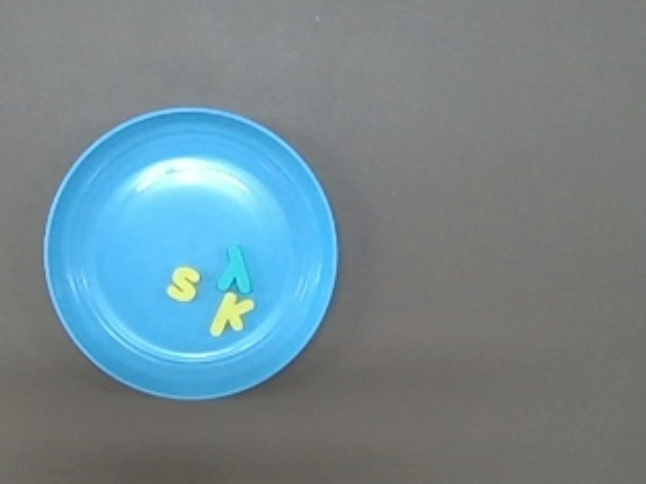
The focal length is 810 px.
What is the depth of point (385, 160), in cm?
55.5
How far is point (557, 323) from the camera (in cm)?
56.5
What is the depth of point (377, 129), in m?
0.553
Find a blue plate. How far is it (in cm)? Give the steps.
Pixel: (192, 239)
Edges: (44, 253), (335, 253)
Size in the image = 335 - 44 = 291 px
Real size ≈ 19.6 cm
Distance from the camera = focal length × real size / size in the image = 810 × 19.6 / 291 = 54.6 cm
